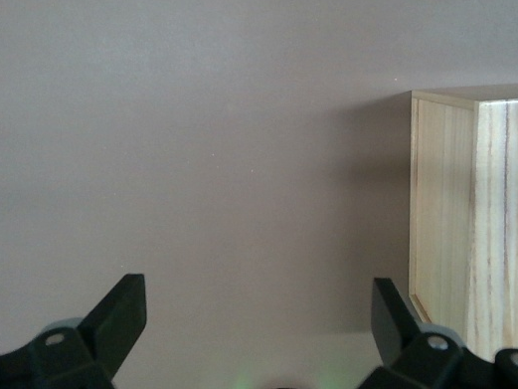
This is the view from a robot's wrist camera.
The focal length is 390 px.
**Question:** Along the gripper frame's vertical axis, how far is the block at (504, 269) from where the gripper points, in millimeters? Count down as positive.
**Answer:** 82

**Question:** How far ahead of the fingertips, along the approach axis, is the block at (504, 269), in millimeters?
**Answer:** 240

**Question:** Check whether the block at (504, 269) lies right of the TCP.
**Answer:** Yes

